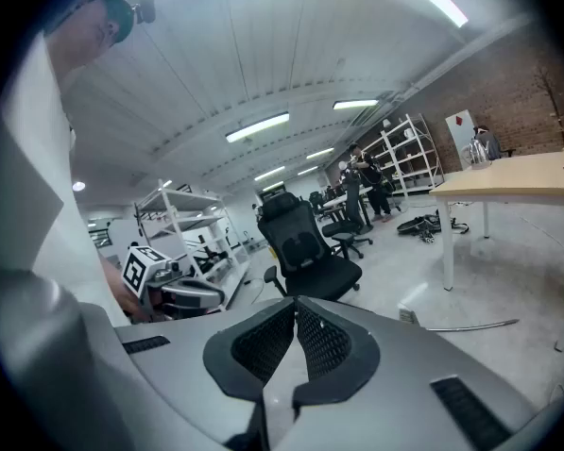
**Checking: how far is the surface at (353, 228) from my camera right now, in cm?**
I'd say 169.3cm.

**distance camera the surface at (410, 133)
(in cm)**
Estimated at 221.7cm.

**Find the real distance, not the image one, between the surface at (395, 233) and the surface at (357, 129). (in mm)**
approx 4393mm

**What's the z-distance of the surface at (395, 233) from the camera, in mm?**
Approximately 1726mm.

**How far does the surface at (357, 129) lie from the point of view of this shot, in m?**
About 4.130m from the camera.

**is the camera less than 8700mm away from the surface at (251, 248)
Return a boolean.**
true

